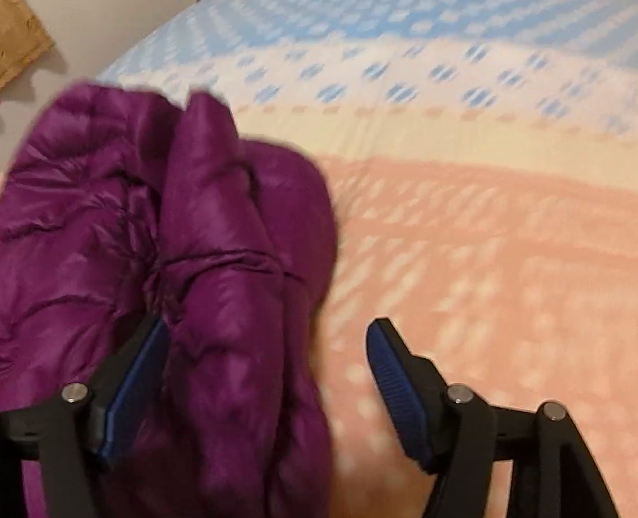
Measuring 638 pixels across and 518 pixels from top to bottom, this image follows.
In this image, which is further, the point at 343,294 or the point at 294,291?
the point at 343,294

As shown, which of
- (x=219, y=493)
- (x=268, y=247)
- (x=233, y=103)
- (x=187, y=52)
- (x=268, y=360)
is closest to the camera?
(x=219, y=493)

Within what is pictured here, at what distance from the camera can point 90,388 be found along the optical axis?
0.224ft

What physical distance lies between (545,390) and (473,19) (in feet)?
1.557

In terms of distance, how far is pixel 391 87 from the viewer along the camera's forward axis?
31.6 centimetres

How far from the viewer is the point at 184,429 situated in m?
0.106

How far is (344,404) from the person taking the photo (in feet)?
0.539

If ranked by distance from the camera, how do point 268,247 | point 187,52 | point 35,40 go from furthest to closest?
point 35,40, point 187,52, point 268,247

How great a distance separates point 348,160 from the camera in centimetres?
26.9

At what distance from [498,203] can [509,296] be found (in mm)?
68

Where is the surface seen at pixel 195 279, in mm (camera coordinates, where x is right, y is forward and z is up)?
(-48, 134, -8)

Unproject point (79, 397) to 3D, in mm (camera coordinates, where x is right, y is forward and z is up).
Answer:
(-53, 63, -33)

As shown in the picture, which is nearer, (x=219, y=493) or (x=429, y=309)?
(x=219, y=493)

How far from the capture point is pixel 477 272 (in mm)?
191

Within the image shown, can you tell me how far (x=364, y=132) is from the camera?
284 mm

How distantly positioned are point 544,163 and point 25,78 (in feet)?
5.812

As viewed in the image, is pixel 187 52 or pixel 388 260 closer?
pixel 388 260

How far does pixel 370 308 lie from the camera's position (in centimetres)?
19.3

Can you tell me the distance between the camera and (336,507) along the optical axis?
0.444 feet

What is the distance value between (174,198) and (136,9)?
2.062 meters

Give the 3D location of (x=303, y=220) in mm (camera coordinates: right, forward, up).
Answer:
(-8, 180, 19)

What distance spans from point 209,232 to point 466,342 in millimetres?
137

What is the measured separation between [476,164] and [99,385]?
0.843ft
